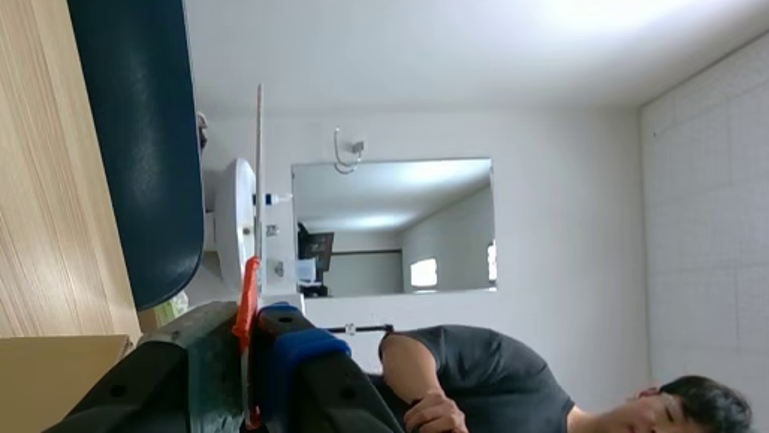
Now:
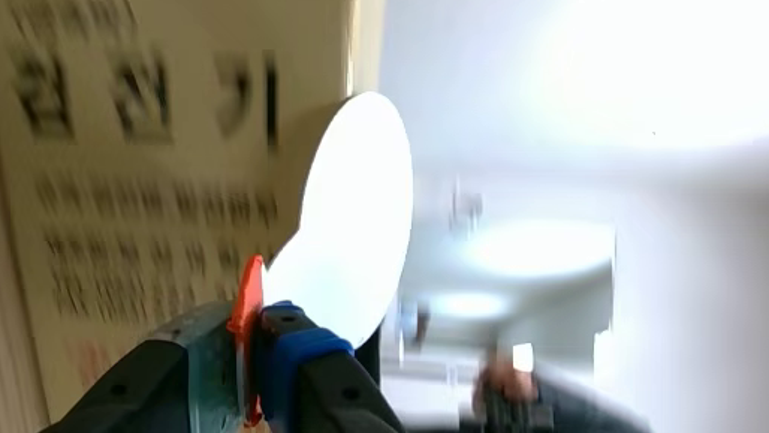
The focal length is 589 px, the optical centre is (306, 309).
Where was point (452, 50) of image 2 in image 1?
[308, 3]
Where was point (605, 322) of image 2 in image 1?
[491, 236]
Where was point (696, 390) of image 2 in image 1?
[573, 294]
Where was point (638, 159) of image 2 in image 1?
[502, 85]
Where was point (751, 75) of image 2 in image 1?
[591, 6]
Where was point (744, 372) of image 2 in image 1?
[611, 272]
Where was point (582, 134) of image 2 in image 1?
[448, 68]
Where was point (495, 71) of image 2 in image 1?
[355, 19]
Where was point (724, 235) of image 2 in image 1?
[586, 147]
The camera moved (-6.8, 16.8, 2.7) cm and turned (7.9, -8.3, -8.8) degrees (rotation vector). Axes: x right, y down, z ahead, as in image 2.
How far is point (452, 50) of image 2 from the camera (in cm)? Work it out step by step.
Same point in image 1: (308, 3)
Lens distortion: small
With the camera's turn undone = (308, 3) rotated by (-7.9, 8.3, 8.8) degrees = (430, 106)
Disparity in y = 106 - 50 = 56 px
Pixels from centre = 106 - 309 = -203 px
Depth = (focal length * move down - pixels from centre * move ahead) / disparity = (589 * 16.8 - (-203) * 2.7) / 56 = (9895.2 - (-548.1)) / 56 = 10443.3 / 56 = 186.5 cm
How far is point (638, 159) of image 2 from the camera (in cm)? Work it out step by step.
Same point in image 1: (502, 85)
Lens distortion: small
With the camera's turn undone = (502, 85) rotated by (-7.9, 8.3, 8.8) degrees = (619, 202)
Disparity in y = 202 - 159 = 43 px
Pixels from centre = 202 - 309 = -107 px
Depth = (focal length * move down - pixels from centre * move ahead) / disparity = (589 * 16.8 - (-107) * 2.7) / 43 = (9895.2 - (-288.9)) / 43 = 10184.1 / 43 = 236.8 cm
